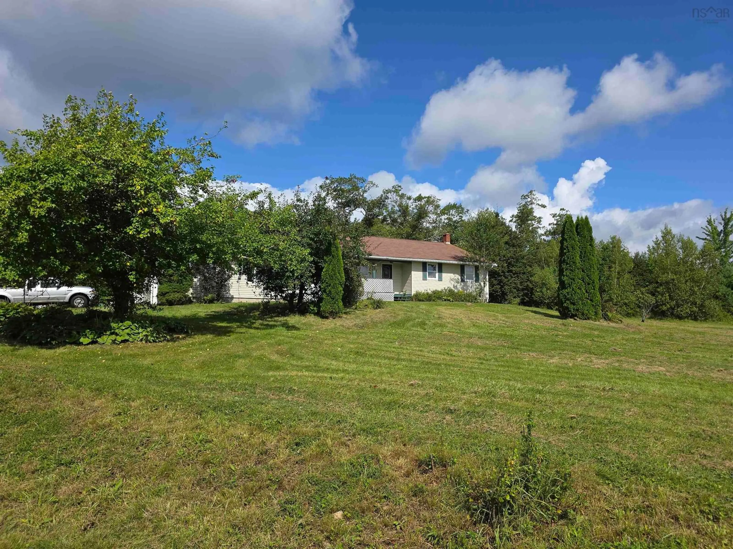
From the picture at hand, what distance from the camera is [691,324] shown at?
69.2 ft

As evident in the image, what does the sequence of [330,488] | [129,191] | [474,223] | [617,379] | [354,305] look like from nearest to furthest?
1. [330,488]
2. [617,379]
3. [129,191]
4. [354,305]
5. [474,223]

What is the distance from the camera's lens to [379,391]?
20.2 feet

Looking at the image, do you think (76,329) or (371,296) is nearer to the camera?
(76,329)

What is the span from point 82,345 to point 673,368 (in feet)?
40.5

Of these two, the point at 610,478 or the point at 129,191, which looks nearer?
the point at 610,478

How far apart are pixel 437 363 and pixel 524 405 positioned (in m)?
2.94

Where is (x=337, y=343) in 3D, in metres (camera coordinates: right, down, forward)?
(-0.74, 1.73, 10.69)

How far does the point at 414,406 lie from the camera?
215 inches

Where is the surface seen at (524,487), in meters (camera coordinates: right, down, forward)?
(1.14, 1.54, 3.06)

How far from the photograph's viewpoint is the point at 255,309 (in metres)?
17.5

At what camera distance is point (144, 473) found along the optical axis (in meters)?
3.65

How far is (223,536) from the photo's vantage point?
2.88 meters

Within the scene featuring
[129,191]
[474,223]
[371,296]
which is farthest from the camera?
[474,223]

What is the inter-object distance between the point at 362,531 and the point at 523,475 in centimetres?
122

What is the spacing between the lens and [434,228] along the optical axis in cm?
4681

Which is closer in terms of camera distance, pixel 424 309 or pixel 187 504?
pixel 187 504

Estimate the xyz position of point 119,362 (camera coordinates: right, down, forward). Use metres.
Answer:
(-4.54, 1.63, 7.81)

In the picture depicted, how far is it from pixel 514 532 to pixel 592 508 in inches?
28.6

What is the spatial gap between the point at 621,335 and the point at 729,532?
12470mm

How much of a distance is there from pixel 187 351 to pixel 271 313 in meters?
7.12

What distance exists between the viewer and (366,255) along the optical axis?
679 inches

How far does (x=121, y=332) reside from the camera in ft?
31.7
